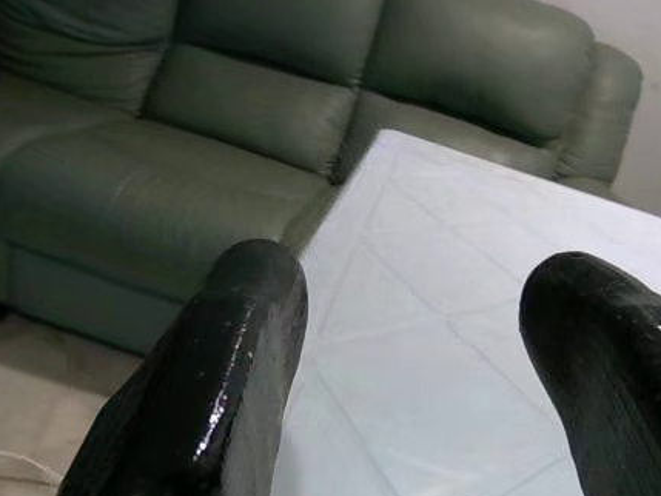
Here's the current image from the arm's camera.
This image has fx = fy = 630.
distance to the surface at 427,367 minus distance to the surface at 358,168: -30 cm
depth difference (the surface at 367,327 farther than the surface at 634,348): 29 cm
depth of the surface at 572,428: 9 cm
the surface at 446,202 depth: 62 cm
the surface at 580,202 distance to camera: 78 cm
